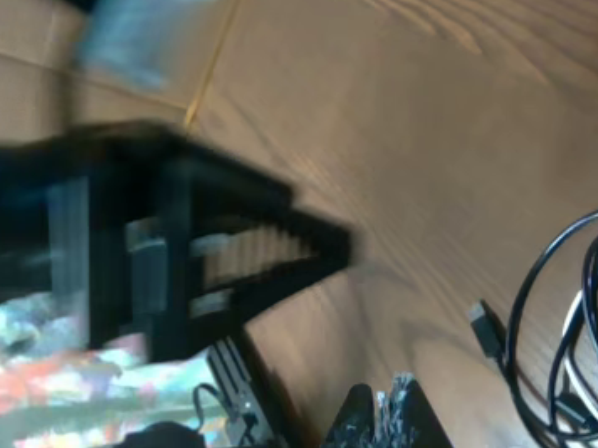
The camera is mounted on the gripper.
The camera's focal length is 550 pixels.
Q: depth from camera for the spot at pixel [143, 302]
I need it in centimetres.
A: 17.8
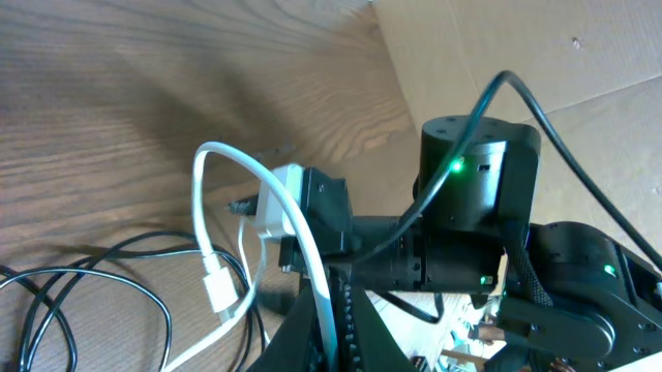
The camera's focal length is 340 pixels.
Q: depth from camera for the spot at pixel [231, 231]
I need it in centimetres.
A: 38.5
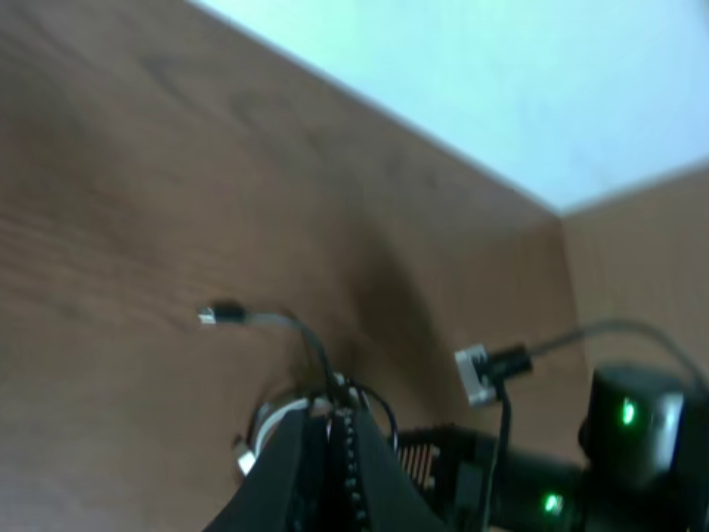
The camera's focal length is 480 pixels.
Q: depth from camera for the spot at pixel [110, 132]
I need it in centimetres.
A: 39.6
